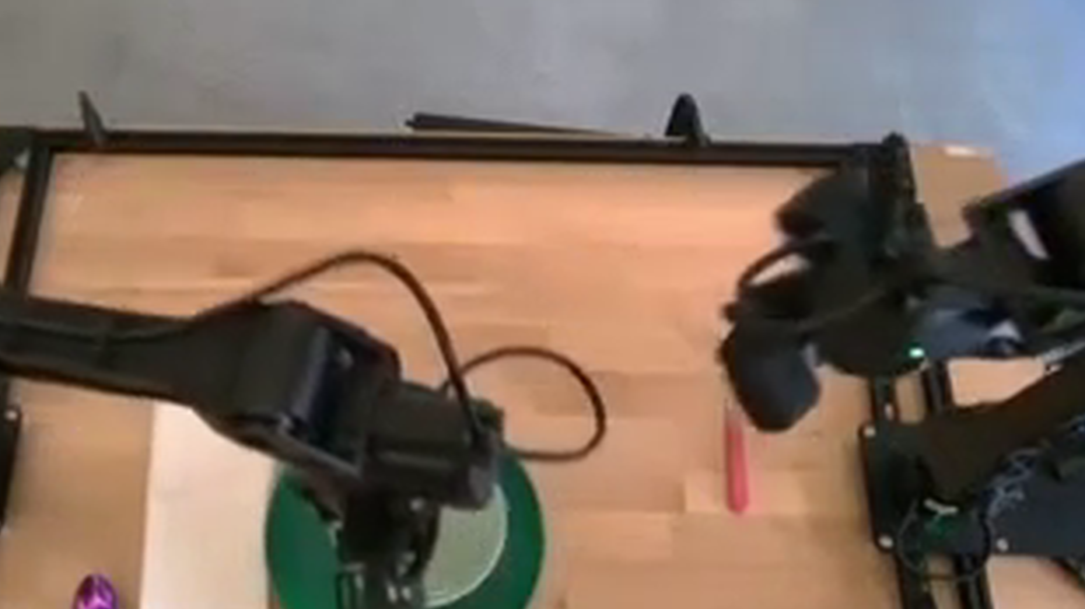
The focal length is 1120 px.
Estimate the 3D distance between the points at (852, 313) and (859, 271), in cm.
2.1
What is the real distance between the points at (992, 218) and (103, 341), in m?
0.465
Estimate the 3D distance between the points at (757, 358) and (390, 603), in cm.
26.2
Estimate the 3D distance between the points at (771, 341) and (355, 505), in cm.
26.6
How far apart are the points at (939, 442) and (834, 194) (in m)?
0.394
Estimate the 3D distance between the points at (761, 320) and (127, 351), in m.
0.355
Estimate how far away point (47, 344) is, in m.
0.615
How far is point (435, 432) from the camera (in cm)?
59.1
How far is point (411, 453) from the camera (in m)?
0.605
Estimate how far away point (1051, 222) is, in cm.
53.4
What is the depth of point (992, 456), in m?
0.884
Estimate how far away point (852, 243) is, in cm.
62.0
